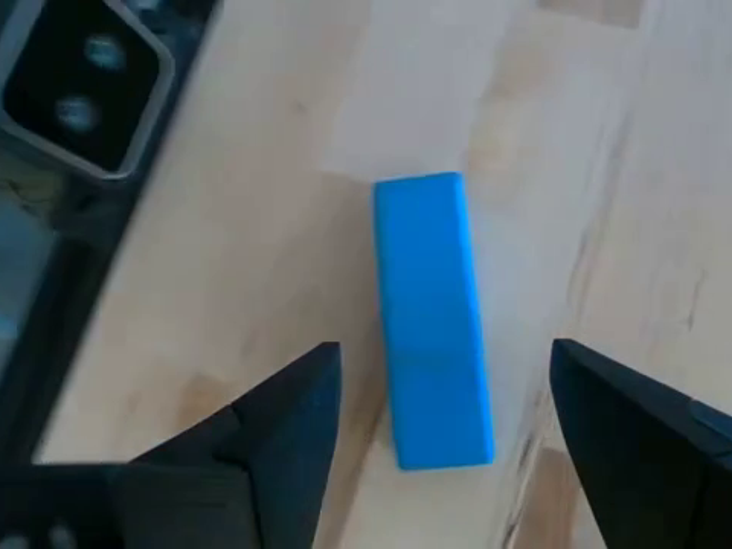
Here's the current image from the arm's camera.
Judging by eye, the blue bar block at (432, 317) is 128 mm from the camera.
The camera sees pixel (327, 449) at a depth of 93 mm.
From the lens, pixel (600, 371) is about 84 mm away.
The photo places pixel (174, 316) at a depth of 157 mm.
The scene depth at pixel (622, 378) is 81 mm.
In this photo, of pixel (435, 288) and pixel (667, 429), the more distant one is pixel (435, 288).
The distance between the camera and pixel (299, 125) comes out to 162 mm.
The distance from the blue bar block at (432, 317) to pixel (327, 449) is 48 mm.
